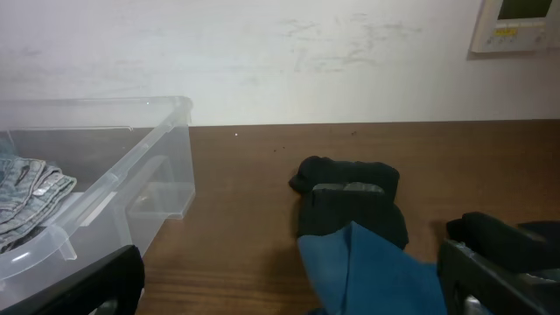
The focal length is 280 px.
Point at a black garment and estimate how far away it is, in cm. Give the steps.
Pixel: (321, 171)
Endpoints: (296, 173), (398, 182)
Span in the image = sqrt((398 - 296)^2 + (182 - 173)^2) = 102 px
True span: about 14.0 cm
Depth = focal length * true span / span in the image = 280 * 14.0 / 102 = 38.4 cm
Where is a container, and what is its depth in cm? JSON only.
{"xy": [115, 141], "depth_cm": 41.1}
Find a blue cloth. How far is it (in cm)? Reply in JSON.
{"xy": [370, 280], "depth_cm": 19.9}
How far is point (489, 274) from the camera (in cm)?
6.8
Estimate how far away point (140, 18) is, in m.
0.530
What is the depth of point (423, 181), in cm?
42.4
